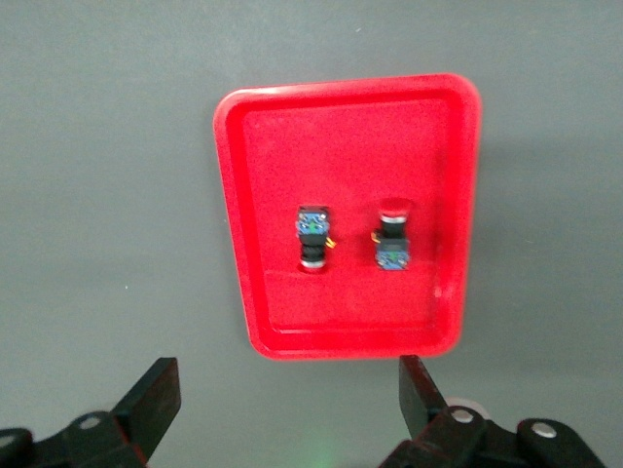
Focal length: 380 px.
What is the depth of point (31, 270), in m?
0.496
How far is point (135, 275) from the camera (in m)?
0.492
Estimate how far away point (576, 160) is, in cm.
40.8
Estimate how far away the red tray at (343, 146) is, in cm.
42.1
